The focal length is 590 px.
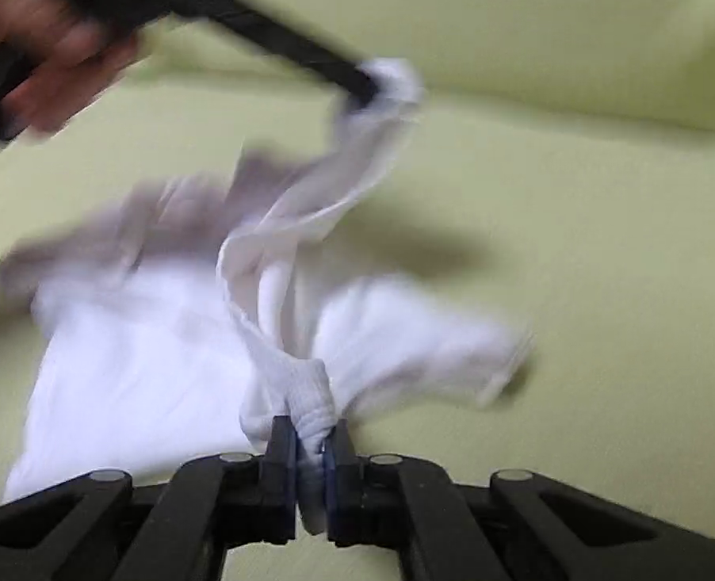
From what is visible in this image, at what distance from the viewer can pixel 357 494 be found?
93mm

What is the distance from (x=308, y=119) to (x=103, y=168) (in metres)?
0.224

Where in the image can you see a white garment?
[165,353]

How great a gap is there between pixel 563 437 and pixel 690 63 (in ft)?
1.191

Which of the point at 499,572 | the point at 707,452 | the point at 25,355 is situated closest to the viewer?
the point at 499,572

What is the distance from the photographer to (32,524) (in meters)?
0.070

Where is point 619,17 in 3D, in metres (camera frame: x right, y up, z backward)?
(0.228, 0.234, -0.434)

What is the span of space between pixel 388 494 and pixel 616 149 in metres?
0.497

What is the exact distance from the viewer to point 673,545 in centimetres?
6.4

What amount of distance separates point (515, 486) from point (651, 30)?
0.478 metres

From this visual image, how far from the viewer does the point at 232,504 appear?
0.085 m

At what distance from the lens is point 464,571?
0.064 m

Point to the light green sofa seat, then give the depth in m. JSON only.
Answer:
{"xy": [640, 337], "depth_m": 0.297}

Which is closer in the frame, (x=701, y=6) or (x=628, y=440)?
(x=628, y=440)

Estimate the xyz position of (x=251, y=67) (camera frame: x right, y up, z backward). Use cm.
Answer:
(-13.8, 29.7, -73.7)

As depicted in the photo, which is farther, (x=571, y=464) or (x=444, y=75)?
(x=444, y=75)

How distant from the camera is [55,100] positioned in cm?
23.8

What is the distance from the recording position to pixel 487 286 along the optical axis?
34.1cm

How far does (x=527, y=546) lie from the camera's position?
72 millimetres
